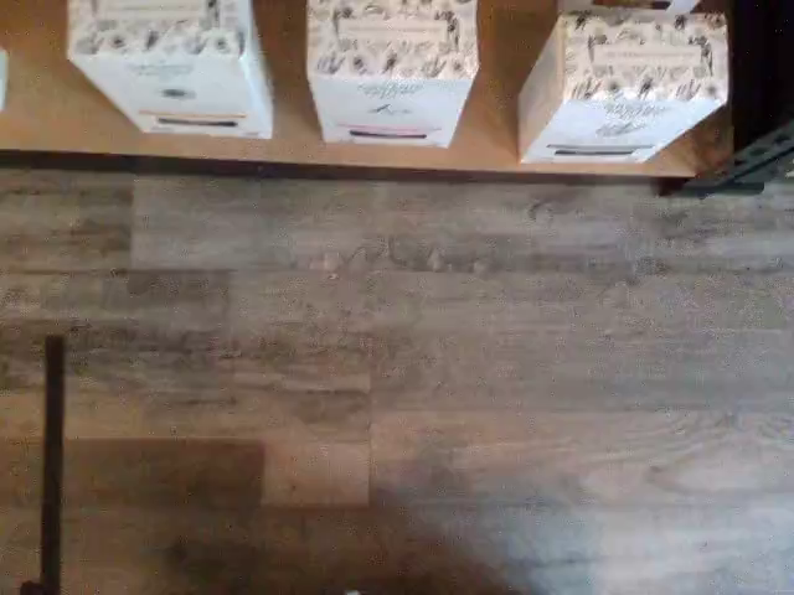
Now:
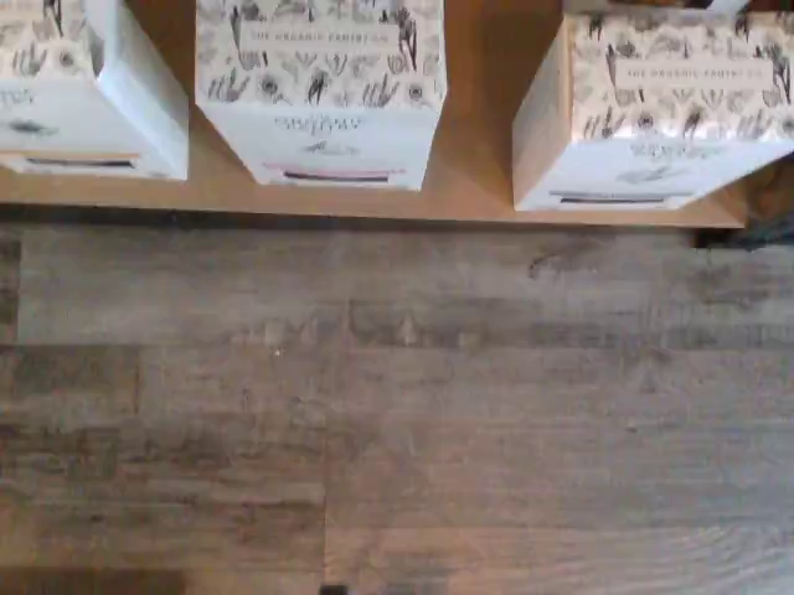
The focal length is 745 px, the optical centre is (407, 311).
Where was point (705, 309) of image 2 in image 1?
[666, 244]
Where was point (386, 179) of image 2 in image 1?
[425, 136]
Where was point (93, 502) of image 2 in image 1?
[193, 389]
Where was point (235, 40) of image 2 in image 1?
[335, 31]
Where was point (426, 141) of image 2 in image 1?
[460, 104]
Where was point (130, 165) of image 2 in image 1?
[235, 125]
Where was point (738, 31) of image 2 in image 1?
[678, 26]
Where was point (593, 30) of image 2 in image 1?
[579, 25]
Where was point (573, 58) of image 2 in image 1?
[565, 45]
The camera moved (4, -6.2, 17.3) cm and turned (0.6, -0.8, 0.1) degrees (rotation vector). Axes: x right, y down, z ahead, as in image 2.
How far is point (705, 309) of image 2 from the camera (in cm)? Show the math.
In image 1: (666, 244)
Lens distortion: small
With the camera's turn undone = (666, 244) rotated by (-0.6, 0.8, -0.1) degrees = (677, 251)
Parallax in y = 251 - 309 = -58 px
Pixels from centre = 251 - 311 = -60 px
Depth = (focal length · move down - pixels from centre · move ahead) / parallax = (745 · (-6.2) - (-60) · 17.3) / (-58) = (-4619 - (-1038)) / (-58) = -3581 / (-58) = 61.7 cm
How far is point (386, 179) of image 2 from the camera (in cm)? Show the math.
In image 1: (425, 136)
Lens distortion: small
With the camera's turn undone = (425, 136) rotated by (-0.6, 0.8, -0.1) degrees = (435, 144)
Parallax in x = 435 - 386 = 49 px
Pixels from centre = 435 - 407 = 28 px
Depth = (focal length · move right - pixels from centre · move ahead) / parallax = (745 · 4 - 28 · 17.3) / 49 = (2980 - 484.4) / 49 = 2495.6 / 49 = 50.9 cm
